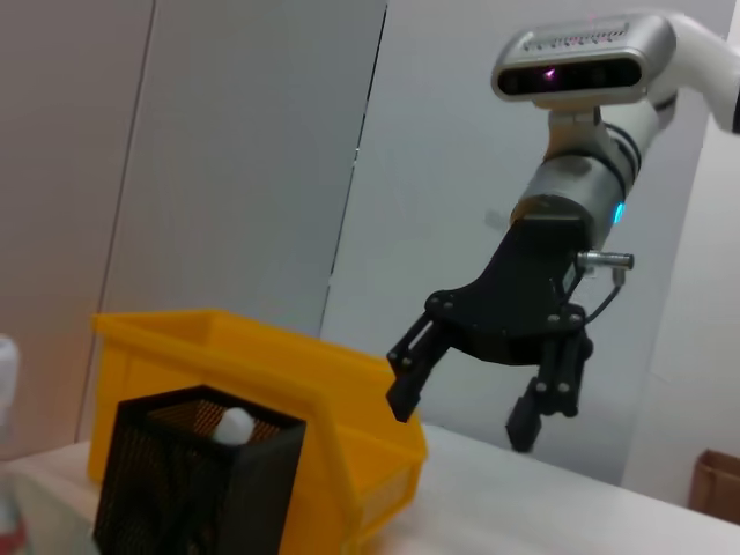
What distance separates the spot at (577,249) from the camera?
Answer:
41.0 cm
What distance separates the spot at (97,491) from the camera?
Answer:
49.8 cm
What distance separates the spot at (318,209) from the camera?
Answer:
86.9 cm
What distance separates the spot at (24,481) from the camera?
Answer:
36.9 cm
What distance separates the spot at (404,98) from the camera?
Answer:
90.7 cm
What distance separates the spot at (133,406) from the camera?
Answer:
35.4 cm
